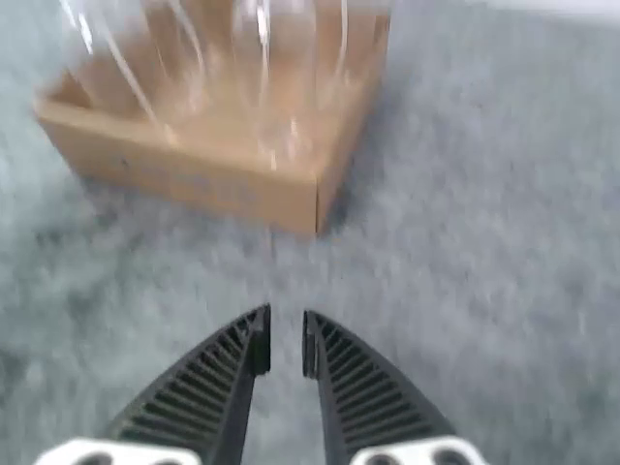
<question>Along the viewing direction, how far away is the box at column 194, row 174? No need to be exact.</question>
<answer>Roughly 23 cm.</answer>
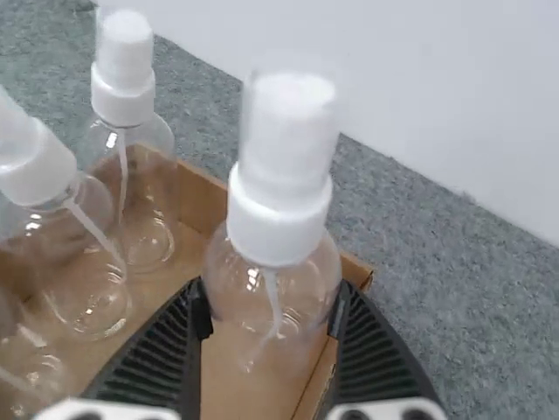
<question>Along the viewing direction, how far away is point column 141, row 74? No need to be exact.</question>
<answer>Roughly 14 cm.</answer>
